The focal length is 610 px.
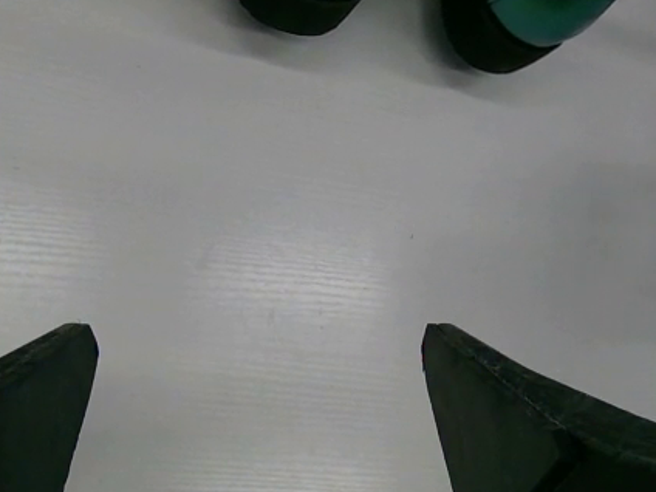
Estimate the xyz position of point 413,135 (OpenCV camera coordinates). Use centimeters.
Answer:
(5.5, -7.1, 40.1)

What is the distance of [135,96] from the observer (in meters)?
0.327

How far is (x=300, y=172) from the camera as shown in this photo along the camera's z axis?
364 millimetres

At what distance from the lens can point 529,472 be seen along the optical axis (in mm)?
91

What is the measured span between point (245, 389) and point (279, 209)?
10.5 cm

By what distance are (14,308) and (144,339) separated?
0.218ft

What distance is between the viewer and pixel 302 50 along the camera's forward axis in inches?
14.72

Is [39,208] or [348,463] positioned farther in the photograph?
[348,463]

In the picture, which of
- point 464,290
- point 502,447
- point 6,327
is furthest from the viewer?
point 464,290

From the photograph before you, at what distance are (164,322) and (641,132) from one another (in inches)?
15.54

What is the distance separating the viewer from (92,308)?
305mm

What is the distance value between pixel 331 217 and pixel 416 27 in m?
0.146

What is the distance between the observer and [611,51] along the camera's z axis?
488 millimetres

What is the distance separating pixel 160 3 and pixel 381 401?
26.6 cm

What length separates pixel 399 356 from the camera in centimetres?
37.8

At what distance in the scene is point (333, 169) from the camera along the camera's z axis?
0.373 m

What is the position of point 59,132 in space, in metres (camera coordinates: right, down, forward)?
(-0.140, -0.059, 0.308)

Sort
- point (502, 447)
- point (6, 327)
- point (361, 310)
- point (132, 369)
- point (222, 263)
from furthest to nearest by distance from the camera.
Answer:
point (361, 310) > point (222, 263) > point (132, 369) > point (6, 327) > point (502, 447)

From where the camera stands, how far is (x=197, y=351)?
0.325m

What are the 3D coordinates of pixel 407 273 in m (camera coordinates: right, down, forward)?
(0.050, 0.017, 0.387)

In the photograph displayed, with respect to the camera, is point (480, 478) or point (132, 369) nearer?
point (480, 478)

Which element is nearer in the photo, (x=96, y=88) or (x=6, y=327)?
(x=6, y=327)

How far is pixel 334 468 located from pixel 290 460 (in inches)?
1.14
